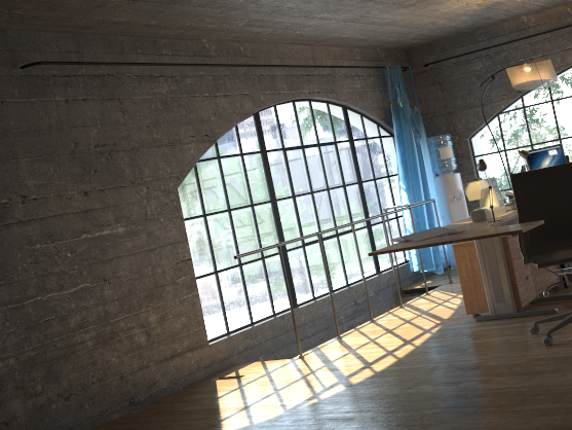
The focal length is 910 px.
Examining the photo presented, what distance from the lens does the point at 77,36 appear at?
20.0 feet

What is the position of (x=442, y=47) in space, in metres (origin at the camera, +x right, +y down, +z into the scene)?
(1.75, -1.87, 10.00)

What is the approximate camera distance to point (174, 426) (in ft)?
17.4

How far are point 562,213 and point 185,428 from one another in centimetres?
265

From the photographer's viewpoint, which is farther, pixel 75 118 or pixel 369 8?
pixel 369 8

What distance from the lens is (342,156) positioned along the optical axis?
38.7 metres

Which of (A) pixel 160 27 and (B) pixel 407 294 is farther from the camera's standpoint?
(B) pixel 407 294

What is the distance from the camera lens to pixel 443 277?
9454 mm

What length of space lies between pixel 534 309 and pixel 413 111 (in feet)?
12.3

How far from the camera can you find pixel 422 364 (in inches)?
217

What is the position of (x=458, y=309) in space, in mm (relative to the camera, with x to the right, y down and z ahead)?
(1381, 749, 7250)

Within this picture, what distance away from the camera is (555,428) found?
3.77m

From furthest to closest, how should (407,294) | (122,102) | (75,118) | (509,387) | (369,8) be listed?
(407,294)
(369,8)
(122,102)
(75,118)
(509,387)

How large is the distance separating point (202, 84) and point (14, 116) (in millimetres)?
1892

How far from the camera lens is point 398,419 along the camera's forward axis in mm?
4425

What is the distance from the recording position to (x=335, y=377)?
5701mm

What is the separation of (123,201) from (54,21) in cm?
130

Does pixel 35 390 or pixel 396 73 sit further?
pixel 396 73

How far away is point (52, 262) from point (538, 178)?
3.07m

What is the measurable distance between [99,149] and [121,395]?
5.30ft

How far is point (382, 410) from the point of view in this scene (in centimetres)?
465

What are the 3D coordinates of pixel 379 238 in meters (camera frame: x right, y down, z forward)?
(3.72, 0.91, 36.02)

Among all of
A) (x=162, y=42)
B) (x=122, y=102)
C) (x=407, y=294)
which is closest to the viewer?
(x=122, y=102)
